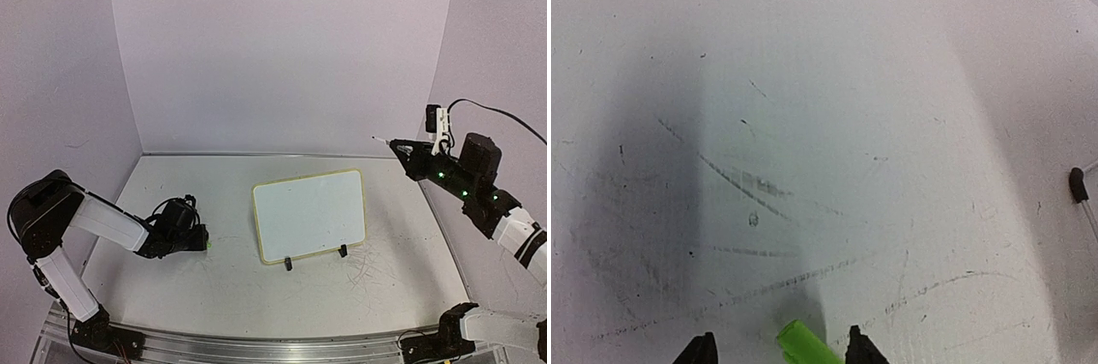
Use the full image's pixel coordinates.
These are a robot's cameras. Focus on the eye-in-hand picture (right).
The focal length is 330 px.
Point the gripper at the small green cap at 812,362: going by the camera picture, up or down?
down
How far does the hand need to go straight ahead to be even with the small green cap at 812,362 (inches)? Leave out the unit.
0.2
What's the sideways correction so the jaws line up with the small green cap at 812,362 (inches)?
right: 0.4
